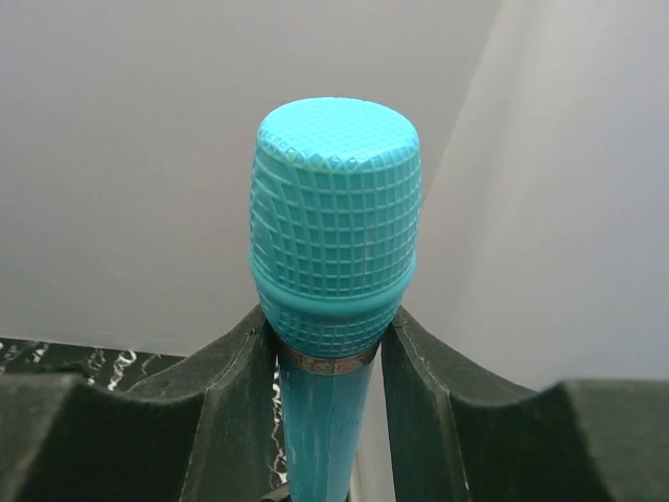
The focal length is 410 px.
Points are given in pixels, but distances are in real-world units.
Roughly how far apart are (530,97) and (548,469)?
41.2 cm

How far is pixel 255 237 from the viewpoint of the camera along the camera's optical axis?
0.096 m

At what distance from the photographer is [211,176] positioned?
1.935 ft

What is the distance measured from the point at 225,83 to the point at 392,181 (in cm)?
51.2

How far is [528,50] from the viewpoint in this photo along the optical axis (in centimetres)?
39.6

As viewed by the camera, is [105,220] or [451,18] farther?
[105,220]

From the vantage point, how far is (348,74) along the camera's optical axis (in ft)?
1.733

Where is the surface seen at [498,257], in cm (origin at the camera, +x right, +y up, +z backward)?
(15.7, -0.2, -39.5)

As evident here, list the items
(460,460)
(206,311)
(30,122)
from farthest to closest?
(206,311) → (30,122) → (460,460)

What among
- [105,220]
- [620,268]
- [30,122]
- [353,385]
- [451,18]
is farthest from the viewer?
[105,220]

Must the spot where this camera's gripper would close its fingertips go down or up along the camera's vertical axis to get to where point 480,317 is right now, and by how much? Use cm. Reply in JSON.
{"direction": "down", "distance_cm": 4.2}

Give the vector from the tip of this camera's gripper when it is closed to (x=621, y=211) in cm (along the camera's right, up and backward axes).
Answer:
(18.0, 4.7, -10.3)

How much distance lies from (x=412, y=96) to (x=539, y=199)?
27.5 centimetres

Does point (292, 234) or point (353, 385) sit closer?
point (292, 234)

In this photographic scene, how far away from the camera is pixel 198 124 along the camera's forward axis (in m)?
0.549

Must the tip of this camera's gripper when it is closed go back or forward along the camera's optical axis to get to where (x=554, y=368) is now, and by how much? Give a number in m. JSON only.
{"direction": "forward", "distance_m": 0.142}

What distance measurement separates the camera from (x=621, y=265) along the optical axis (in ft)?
0.807

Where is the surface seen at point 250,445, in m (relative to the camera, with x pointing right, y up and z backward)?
(-0.018, -0.040, -0.087)

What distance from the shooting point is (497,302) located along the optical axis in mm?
384

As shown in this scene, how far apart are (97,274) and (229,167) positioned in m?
0.285

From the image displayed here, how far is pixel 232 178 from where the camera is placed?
0.595 metres

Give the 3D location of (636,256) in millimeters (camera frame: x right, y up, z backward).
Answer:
(176, -1, -237)

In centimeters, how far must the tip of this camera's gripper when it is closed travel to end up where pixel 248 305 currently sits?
59.2

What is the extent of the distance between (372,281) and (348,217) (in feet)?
0.062

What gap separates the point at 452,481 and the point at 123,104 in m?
0.595

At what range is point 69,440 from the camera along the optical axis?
0.111 feet
